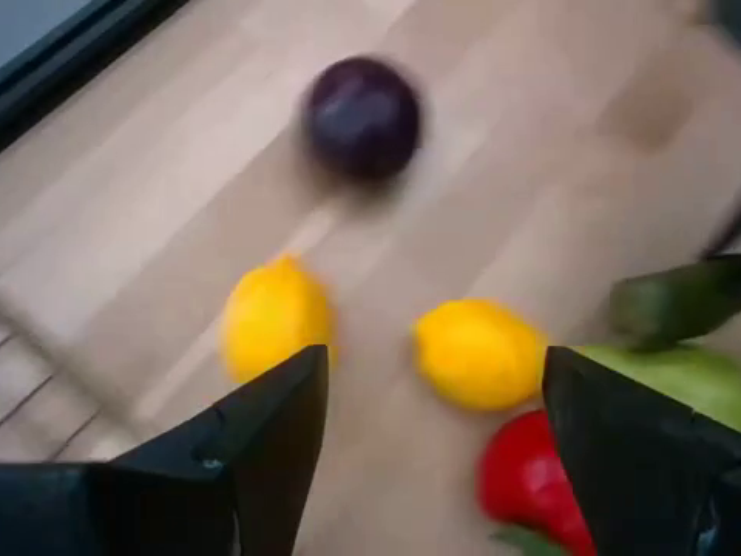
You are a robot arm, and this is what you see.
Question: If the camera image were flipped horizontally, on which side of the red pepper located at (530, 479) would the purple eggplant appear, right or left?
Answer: Right.

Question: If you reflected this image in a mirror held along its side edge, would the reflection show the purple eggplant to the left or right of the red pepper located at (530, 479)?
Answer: Right.

